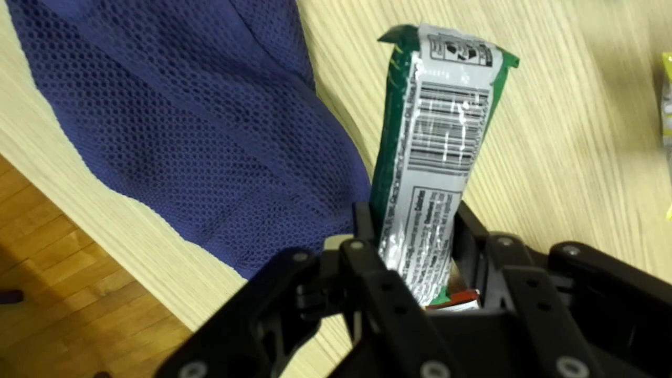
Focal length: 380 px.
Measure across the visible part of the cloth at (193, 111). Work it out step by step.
Actual size ≈ 17.6 cm
Edges: (82, 159), (309, 63)
Size in the image = √((309 - 82)² + (159 - 63)²) = 246 px
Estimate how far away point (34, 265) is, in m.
1.244
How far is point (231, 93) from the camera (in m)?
0.242
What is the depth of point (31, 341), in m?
1.386
